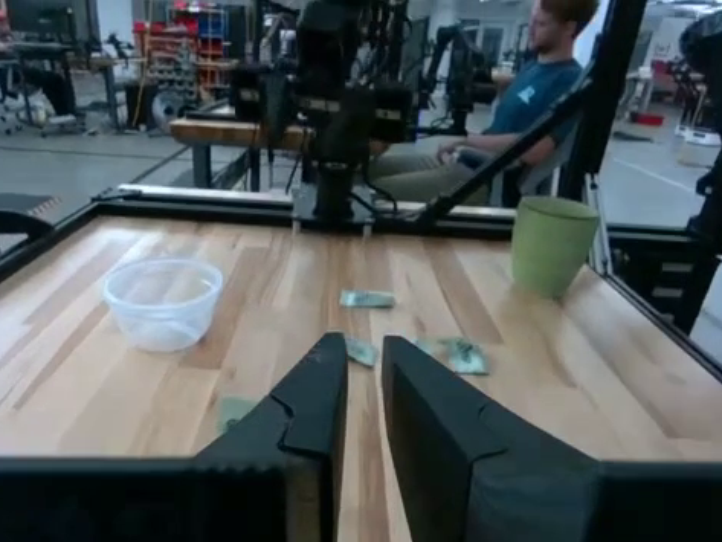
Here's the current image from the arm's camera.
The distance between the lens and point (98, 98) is 462.3cm.
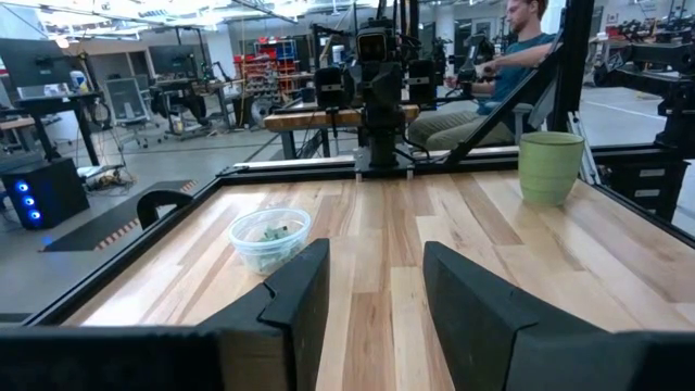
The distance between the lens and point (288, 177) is 77.6cm.
